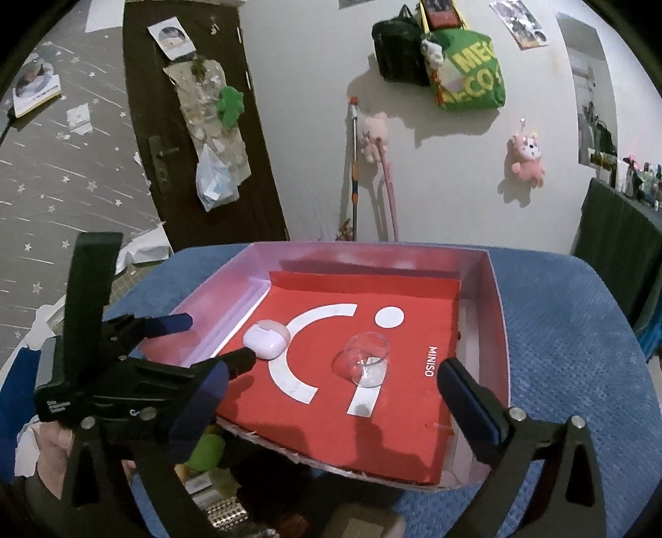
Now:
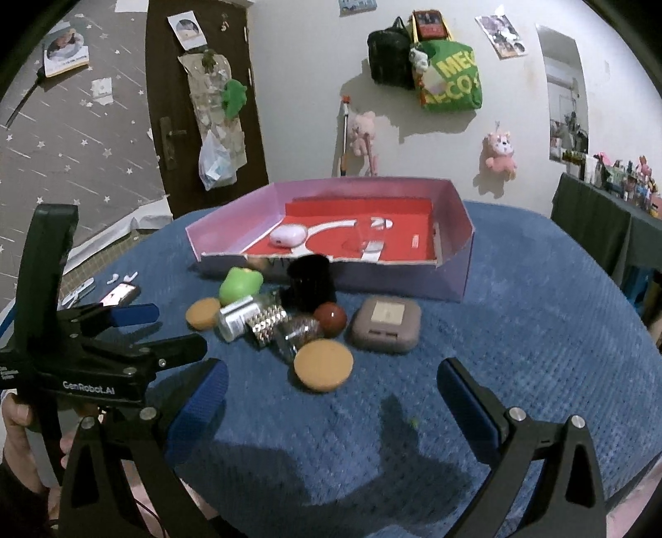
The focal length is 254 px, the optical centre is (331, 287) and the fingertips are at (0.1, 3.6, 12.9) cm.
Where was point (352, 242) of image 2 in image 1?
[345, 360]
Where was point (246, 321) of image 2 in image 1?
[207, 511]
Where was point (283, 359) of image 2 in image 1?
out of view
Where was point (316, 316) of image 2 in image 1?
[276, 527]
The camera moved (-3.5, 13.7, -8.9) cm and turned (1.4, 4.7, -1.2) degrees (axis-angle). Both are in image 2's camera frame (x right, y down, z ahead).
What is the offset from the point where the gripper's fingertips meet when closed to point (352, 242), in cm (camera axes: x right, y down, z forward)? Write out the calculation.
Same point in image 1: (345, 360)
Lens distortion: small
Without the rotation = (345, 360) rotated by (-1.4, -4.7, 1.2) degrees = (323, 367)
Disparity in y = 367 - 242 = 125 px
Pixels from centre = 367 - 287 = 80 px
Depth = (focal length * move down - pixels from centre * move ahead) / disparity = (254 * 13.7 - 80 * (-8.9)) / 125 = (3479.8 - (-712)) / 125 = 4191.8 / 125 = 33.5 cm
Right of the camera = (x - centre x) * depth / focal length = (352 - 331) * 33.5 / 254 = 2.8 cm
Down from the camera = (y - centre y) * depth / focal length = (242 - 287) * 33.5 / 254 = -5.9 cm
Offset = (right, down, depth) - fingertips = (2.8, -5.9, 33.5) - (0.1, 3.6, 12.9) = (2.7, -9.5, 20.6) cm
Would closing now pinch that exact spot? no
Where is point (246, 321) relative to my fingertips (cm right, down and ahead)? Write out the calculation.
Same point in image 1: (207, 511)
Lens distortion: too large to triangulate
Estimated depth ≈ 18.9 cm
Right of the camera ≈ -6.6 cm
Down from the camera ≈ 2.7 cm
Offset = (right, down, depth) - fingertips = (-6.6, 2.7, 18.9) - (0.1, 3.6, 12.9) = (-6.7, -0.9, 6.0) cm
Would closing now pinch that exact spot? no
